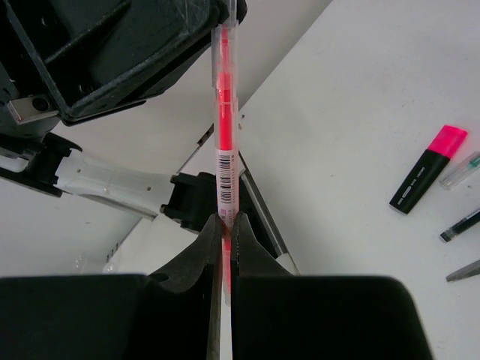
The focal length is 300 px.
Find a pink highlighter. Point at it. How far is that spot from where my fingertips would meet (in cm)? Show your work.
Where the fingertips would meet: pixel (231, 220), depth ≈ 14.9 cm
Pink highlighter: pixel (444, 146), depth ≈ 31.1 cm
Forward = object depth - fingertip depth = 31.1 - 14.9 = 16.2 cm
Right of the fingertips ≈ 22.1 cm
Down from the fingertips ≈ -5.7 cm
Straight-line distance = √(forward² + right² + down²) = √(16.2² + 22.1² + (-5.7)²) = 28.0 cm
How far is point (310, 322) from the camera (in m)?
0.030
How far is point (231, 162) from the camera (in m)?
0.129
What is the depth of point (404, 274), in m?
0.305
